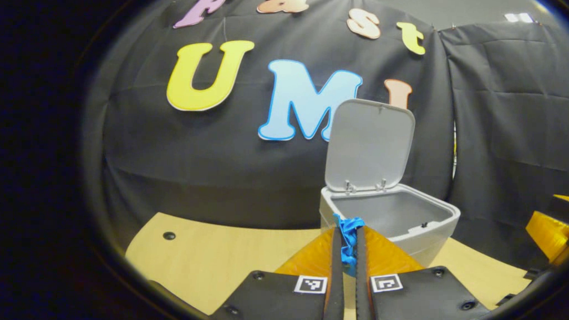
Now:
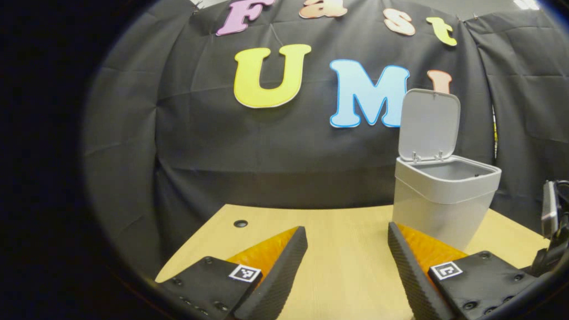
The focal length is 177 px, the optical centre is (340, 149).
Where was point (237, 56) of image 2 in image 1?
[180, 51]
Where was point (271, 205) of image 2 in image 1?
[200, 219]
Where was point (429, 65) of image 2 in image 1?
[388, 73]
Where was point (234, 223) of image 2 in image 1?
[163, 235]
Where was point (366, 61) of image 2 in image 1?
[314, 64]
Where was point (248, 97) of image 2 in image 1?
[178, 97]
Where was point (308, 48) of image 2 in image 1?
[251, 45]
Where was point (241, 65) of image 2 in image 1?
[180, 61]
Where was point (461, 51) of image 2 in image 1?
[429, 61]
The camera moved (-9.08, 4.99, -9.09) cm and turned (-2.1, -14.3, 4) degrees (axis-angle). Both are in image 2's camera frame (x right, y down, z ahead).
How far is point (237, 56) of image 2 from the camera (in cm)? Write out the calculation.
Match in image 1: (180, 51)
Lens distortion: too large to triangulate
Estimated depth ≈ 58.1 cm
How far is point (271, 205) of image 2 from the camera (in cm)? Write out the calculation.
Match in image 1: (200, 219)
Lens distortion: too large to triangulate
Estimated depth ≈ 70.7 cm
